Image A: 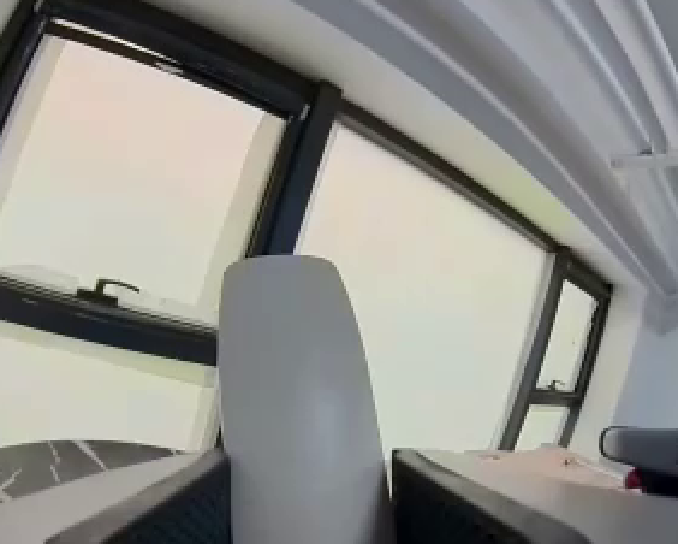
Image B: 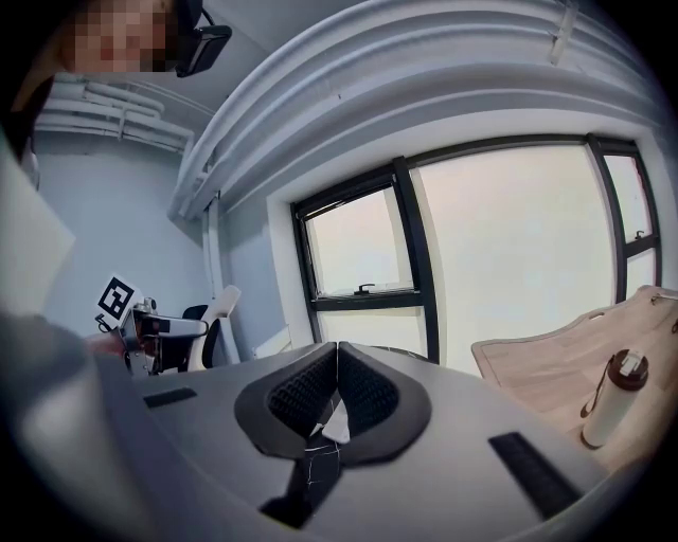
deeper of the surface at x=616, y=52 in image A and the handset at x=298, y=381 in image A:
the surface at x=616, y=52 in image A
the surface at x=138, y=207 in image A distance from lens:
936 mm
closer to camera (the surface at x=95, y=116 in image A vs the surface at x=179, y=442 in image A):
the surface at x=95, y=116 in image A
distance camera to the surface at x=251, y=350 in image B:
1414 mm
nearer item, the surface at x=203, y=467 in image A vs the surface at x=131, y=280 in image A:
the surface at x=203, y=467 in image A
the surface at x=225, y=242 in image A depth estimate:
1078 mm
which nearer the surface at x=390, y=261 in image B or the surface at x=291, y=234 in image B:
the surface at x=390, y=261 in image B
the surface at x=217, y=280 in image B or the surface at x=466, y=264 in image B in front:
the surface at x=466, y=264 in image B
